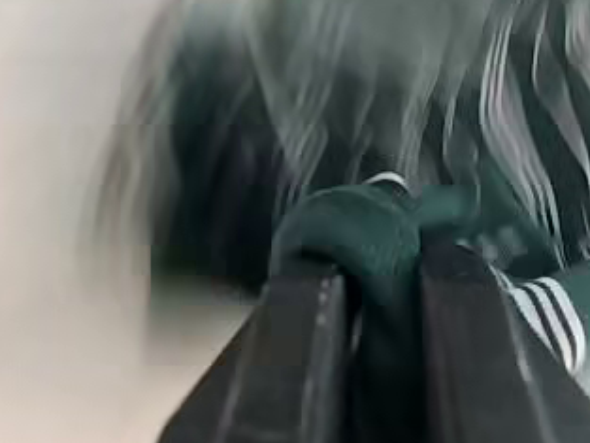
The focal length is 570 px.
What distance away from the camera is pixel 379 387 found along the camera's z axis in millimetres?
71

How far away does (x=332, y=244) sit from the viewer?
79 millimetres

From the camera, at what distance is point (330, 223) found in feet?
0.264

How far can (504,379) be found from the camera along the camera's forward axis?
2.27 inches

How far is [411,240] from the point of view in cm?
7.9

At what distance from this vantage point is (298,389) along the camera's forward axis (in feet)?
0.198

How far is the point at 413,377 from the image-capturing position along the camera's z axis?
0.228ft
